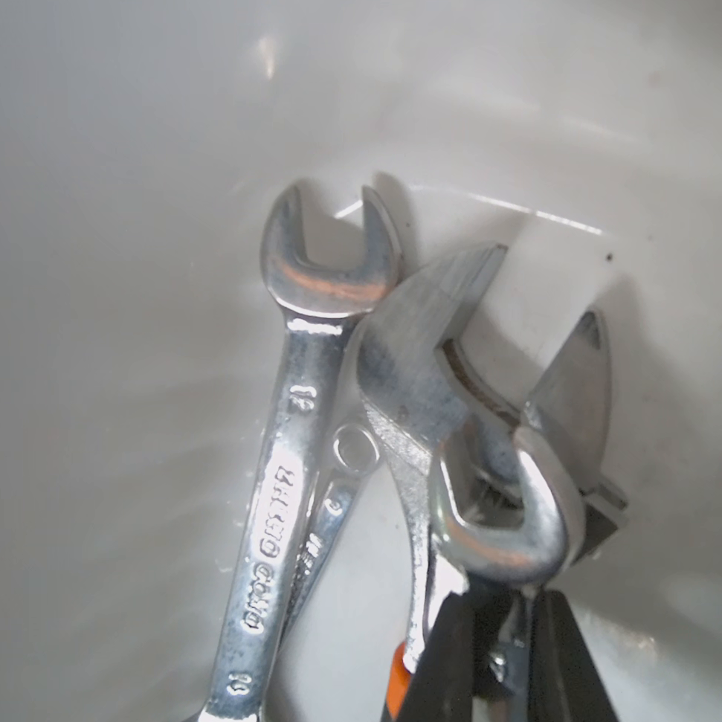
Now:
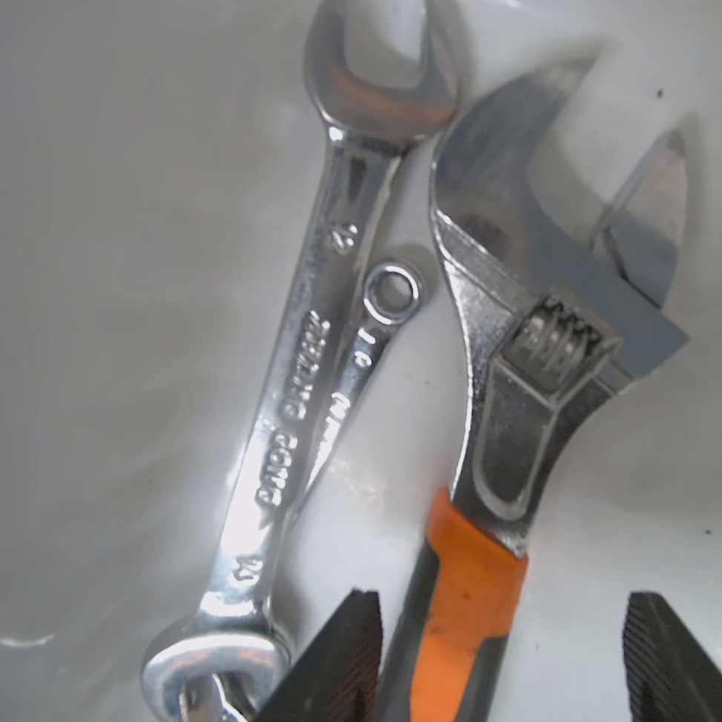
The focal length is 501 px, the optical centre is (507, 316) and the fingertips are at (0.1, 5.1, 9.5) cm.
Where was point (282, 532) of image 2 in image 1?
[270, 652]
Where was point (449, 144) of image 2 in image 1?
[376, 321]
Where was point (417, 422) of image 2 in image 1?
[391, 560]
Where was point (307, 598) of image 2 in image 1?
[301, 709]
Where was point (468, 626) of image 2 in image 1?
out of view
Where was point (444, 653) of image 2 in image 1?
out of view
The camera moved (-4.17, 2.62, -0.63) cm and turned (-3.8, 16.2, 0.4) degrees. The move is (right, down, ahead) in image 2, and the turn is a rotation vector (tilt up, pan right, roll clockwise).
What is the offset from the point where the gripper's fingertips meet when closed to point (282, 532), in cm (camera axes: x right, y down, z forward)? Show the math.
Same point in image 1: (270, 652)
Lens distortion: small
Corrected for the turn = (270, 652) rotated by (3.8, -16.2, -0.4) degrees = (84, 668)
Disparity in x = 84 - 282 = -198 px
Pixels from centre = 84 - 507 = -423 px
Depth = (focal length * move right - pixels from centre * move ahead) / disparity = (501 * (-4.17) - (-423) * (-0.63)) / (-198) = (-2089.17 - 266.49) / (-198) = -2355.66 / (-198) = 11.9 cm
Right of the camera ≈ -5.3 cm
Down from the camera ≈ 4.8 cm
Offset = (right, down, depth) - fingertips = (-5.3, 4.8, 11.9) - (0.1, 5.1, 9.5) = (-5.4, -0.3, 2.4) cm
Would the fingertips close on that exact spot? no
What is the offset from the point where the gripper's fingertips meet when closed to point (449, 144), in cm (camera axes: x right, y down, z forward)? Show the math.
Same point in image 1: (376, 321)
Lens distortion: small
Corrected for the turn = (376, 321) rotated by (3.8, -16.2, -0.4) degrees = (207, 288)
Disparity in x = 207 - 449 = -242 px
Pixels from centre = 207 - 507 = -300 px
Depth = (focal length * move right - pixels from centre * move ahead) / disparity = (501 * (-4.17) - (-300) * (-0.63)) / (-242) = (-2089.17 - 189) / (-242) = -2278.17 / (-242) = 9.4 cm
Right of the camera ≈ -1.1 cm
Down from the camera ≈ -3.0 cm
Offset = (right, down, depth) - fingertips = (-1.1, -3.0, 9.4) - (0.1, 5.1, 9.5) = (-1.2, -8.1, -0.1) cm
Would the fingertips close on that exact spot? no
